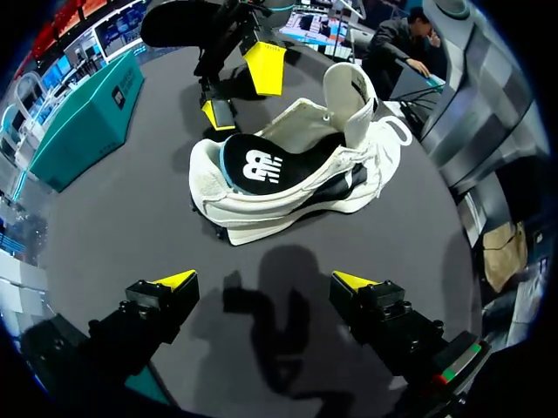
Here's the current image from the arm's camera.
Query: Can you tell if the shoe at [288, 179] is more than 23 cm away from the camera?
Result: No
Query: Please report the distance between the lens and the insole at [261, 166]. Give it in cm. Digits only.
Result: 16.2
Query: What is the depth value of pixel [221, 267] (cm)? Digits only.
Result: 20.4
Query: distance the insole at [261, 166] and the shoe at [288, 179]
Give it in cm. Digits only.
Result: 3.0
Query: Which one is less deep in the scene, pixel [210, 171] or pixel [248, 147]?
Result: pixel [210, 171]
